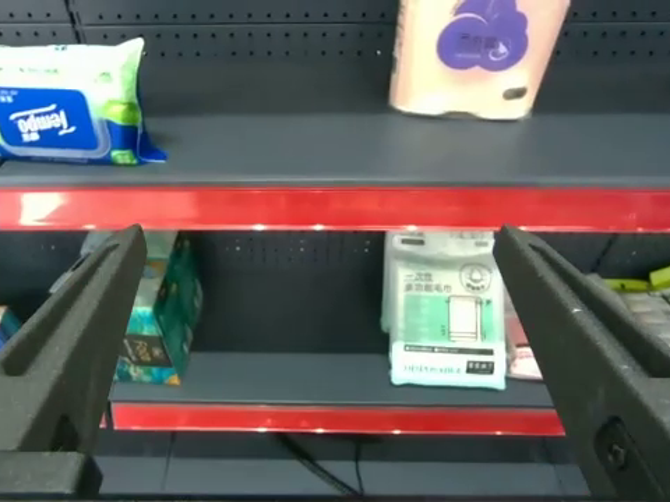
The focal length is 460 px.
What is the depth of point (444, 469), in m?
1.016
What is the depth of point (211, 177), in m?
0.419
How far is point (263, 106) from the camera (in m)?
0.537
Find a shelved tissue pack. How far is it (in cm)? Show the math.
Pixel: (45, 98)
Edge pixels: (40, 160), (45, 47)
Span in the image = √((45 − 40)² + (160 − 47)²) = 113 px
Actual span ≈ 10.7 cm
Depth = focal length × actual span / span in the image = 460 × 10.7 / 113 = 43.6 cm
